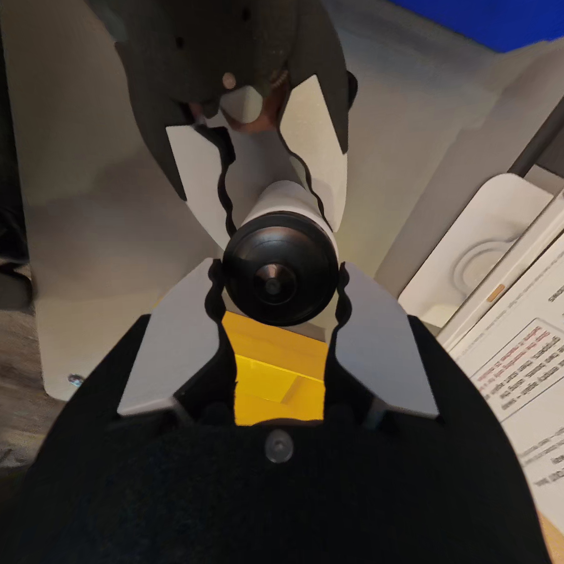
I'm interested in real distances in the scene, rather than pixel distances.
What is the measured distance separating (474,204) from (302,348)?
0.311 m

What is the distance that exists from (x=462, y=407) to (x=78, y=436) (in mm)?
92

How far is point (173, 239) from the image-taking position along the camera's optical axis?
341 mm

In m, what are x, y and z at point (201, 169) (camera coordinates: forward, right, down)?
(0.138, -0.047, -0.066)

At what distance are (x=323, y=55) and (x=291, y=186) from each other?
0.130m

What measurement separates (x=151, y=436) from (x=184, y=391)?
1.2cm

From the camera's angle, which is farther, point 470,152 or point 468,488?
point 470,152

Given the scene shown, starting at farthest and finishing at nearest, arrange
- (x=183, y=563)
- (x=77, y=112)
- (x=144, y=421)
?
(x=77, y=112)
(x=144, y=421)
(x=183, y=563)

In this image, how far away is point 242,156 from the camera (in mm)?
291

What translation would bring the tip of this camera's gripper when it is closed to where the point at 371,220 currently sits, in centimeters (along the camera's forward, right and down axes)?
(18.3, 12.4, -7.4)

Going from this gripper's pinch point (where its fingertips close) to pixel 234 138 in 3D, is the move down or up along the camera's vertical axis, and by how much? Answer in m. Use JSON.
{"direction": "up", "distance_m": 0.161}

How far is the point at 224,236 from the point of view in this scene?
0.168 metres

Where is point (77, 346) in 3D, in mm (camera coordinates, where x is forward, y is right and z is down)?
(433, -374, 117)

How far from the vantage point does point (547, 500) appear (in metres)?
0.204

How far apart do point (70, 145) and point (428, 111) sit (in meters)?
0.423

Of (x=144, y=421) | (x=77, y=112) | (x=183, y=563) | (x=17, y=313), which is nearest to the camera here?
(x=183, y=563)

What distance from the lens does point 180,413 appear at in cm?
6.2

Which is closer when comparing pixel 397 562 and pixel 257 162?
pixel 397 562

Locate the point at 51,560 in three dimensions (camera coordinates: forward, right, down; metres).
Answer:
(0.036, -0.035, 0.042)

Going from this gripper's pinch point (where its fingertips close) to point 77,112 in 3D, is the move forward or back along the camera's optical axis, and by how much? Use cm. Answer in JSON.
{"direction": "forward", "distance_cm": 12.8}

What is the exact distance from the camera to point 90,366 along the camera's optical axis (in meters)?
0.457

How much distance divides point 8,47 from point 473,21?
0.457m

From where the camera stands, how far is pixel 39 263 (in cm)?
35.7

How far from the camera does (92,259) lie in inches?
13.94

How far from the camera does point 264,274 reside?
0.389 ft

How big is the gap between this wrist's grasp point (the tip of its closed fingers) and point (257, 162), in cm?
20.7

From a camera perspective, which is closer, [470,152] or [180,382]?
[180,382]
